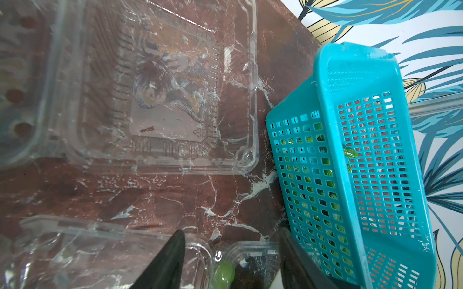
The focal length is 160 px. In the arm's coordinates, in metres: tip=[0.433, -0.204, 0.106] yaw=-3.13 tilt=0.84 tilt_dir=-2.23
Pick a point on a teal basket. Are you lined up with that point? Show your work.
Teal basket: pixel (338, 206)
Going straight down, the gripper lands at: (182, 208)
Offset right in the picture: about 0.117 m
Offset up in the picture: about 0.004 m
Picture right, in the arm's axes = (cos(yaw), sin(yaw)) = (cos(-3.13), sin(-3.13)) = (-1.000, -0.012)
Picture up, in the arm's axes = (-sin(yaw), cos(yaw)) = (0.012, -1.000)
Move = offset right * picture right + offset up * picture up = 0.117 * (-1.000, -0.012) + 0.004 * (0.012, -1.000) = (-0.117, -0.005) m
New position = tip + move = (0.433, -0.204) + (-0.117, -0.005) = (0.316, -0.209) m
Length of the move = sqrt((-0.117)^2 + (-0.005)^2) = 0.117 m
Lined up (within 0.02 m)? 0.117 >= 0.02, so no
